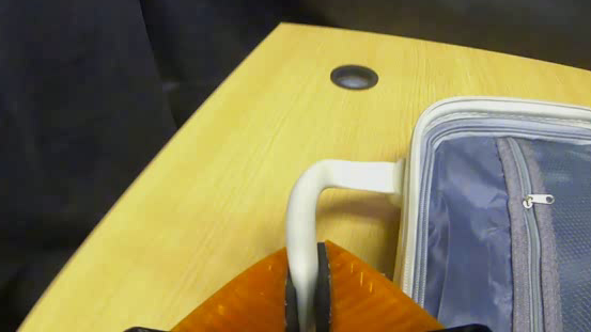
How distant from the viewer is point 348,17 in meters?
0.390

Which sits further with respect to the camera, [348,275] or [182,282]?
[182,282]

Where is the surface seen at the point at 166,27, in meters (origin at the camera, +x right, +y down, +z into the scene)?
(-0.198, -0.225, 0.438)

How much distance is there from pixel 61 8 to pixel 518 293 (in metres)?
0.543

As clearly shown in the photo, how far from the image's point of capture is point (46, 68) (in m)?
0.351

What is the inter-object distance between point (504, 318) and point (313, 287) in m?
0.103

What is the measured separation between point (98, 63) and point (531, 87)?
55.8 cm

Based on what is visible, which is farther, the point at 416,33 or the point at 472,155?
the point at 416,33

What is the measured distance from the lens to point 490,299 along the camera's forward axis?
140 millimetres

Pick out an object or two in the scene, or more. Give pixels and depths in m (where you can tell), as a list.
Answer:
- zipped mesh pocket (542,220)
- wooden tabletop (231,164): 0.237 m

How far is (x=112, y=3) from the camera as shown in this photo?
0.354 m

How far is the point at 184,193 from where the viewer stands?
21.7 centimetres

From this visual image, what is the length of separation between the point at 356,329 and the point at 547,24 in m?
0.445

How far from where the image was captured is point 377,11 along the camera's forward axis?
372 mm

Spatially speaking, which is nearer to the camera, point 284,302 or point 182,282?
point 284,302

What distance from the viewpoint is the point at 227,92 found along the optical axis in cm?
30.4

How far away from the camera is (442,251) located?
161 millimetres

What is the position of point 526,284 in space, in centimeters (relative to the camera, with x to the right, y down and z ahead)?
(11.9, 8.0, 14.1)
